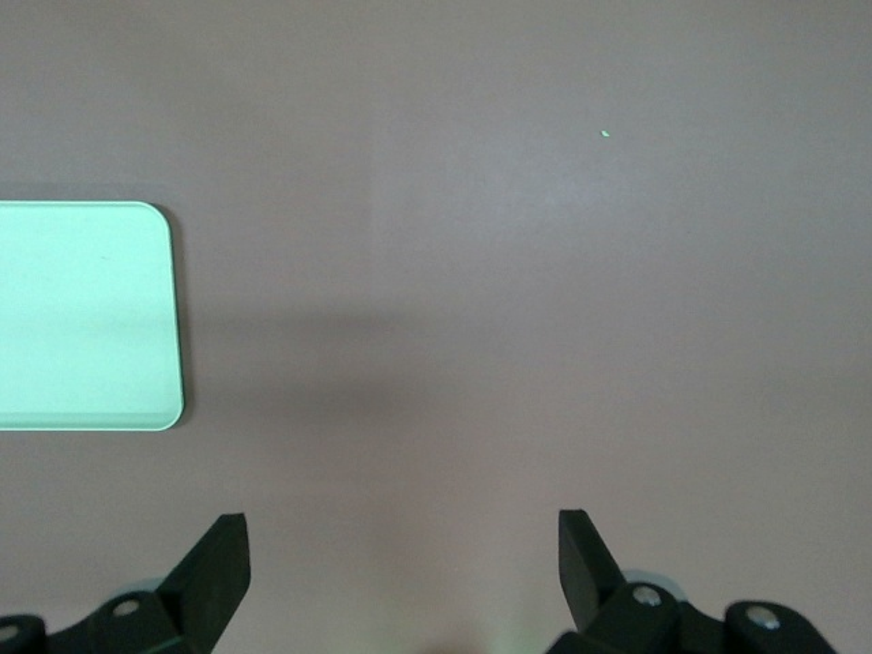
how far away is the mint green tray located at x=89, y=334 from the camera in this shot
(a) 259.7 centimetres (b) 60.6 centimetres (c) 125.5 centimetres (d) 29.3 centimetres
b
